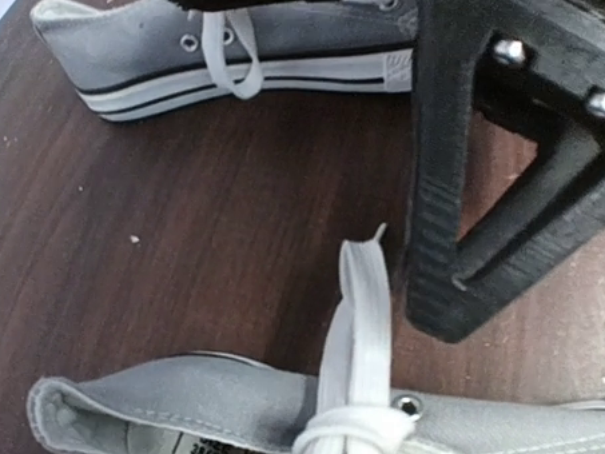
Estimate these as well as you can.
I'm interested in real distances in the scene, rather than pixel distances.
distance from the point at (504, 361) to the point at (122, 281):
16.7 centimetres
Distance (the point at (238, 226), the point at (425, 139)):
12.3 centimetres
less depth (the point at (238, 226) vs the point at (229, 422)):
the point at (229, 422)
the point at (122, 281) camera distance:
19.6 centimetres
the point at (39, 318) to the point at (504, 361) depth separation:
4.4 centimetres
deeper object, the point at (425, 139) vs the point at (120, 275):
the point at (120, 275)
straight-line distance the point at (229, 422) to the point at (120, 275):
11.1 centimetres
